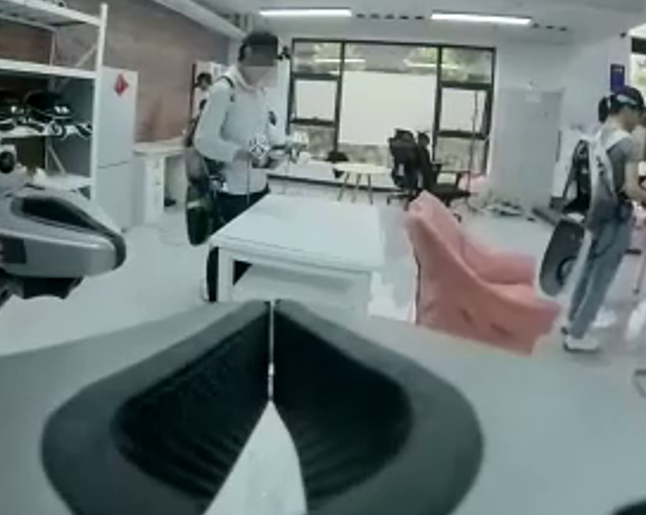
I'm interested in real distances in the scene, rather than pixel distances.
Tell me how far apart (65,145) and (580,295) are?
248.0 cm

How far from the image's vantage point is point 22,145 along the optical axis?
1436 mm

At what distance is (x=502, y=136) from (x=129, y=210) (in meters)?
3.314

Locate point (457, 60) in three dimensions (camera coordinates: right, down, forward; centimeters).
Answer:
(130.8, -172.6, 290.7)

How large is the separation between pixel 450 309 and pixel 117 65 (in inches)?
97.56

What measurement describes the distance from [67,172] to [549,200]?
4018 millimetres

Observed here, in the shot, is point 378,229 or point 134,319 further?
point 134,319

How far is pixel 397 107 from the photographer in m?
3.097

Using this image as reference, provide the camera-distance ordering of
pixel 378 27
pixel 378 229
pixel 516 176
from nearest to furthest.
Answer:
1. pixel 378 229
2. pixel 378 27
3. pixel 516 176

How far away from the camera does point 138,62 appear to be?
7.185 ft

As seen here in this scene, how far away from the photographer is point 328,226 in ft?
3.359

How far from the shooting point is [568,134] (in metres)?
3.084

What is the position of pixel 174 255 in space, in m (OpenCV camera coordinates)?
(-0.805, 0.017, 1.906)

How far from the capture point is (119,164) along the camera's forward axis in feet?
6.003

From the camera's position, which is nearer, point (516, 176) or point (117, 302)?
point (117, 302)

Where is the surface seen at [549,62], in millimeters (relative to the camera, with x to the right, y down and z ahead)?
(2289, -1700, 2892)

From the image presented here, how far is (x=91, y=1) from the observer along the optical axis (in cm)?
154.4

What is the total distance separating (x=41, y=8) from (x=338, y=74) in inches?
101.18

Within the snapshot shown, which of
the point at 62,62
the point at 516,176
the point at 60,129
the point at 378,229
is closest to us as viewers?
the point at 378,229

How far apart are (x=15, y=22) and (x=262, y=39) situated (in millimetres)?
1421

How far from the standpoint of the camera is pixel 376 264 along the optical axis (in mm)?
816

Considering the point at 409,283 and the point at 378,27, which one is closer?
the point at 409,283

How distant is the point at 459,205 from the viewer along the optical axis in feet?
11.080
